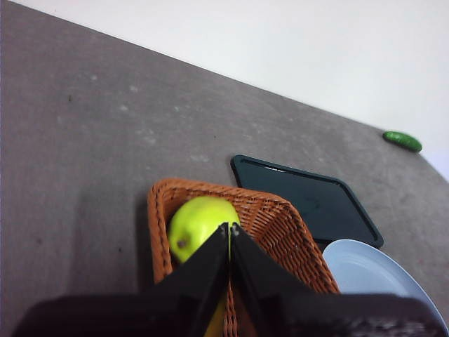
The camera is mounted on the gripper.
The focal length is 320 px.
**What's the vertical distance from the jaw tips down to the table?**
19.9 cm

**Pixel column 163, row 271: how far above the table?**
6.5 cm

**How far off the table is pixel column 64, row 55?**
0.0 cm

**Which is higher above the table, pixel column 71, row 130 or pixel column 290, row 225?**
pixel column 290, row 225

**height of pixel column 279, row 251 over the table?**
2.7 cm

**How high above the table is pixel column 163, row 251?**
6.6 cm

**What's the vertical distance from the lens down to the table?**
29.2 cm

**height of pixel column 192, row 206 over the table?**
7.6 cm

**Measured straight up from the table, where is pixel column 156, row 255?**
6.5 cm

